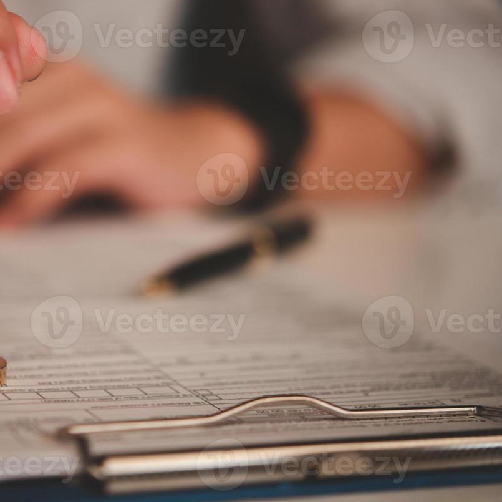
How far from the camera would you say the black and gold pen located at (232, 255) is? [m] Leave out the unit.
0.40
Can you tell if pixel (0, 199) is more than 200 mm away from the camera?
yes
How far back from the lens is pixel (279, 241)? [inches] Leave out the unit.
17
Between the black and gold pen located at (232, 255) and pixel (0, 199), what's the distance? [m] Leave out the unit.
0.13
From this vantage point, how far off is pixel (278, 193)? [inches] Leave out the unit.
22
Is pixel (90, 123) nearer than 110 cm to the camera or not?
yes
